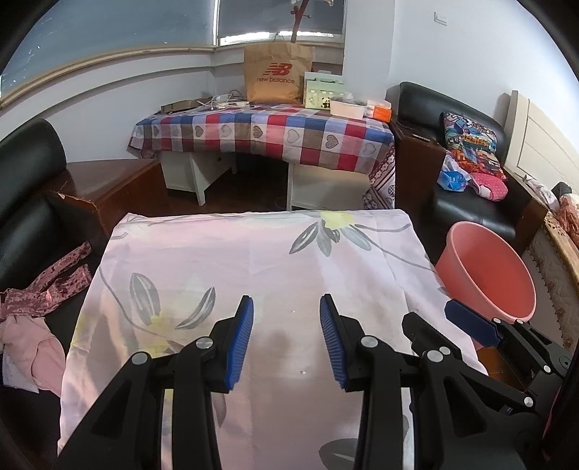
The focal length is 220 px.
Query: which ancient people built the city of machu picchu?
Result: the inca
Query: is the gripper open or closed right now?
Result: the gripper is open, with a gap between its blue-tipped fingers.
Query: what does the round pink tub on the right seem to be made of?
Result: probably plastic
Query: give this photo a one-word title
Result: tablecloths
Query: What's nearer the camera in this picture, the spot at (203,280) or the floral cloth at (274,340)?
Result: floral cloth at (274,340)
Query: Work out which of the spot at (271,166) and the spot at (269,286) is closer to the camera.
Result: spot at (269,286)
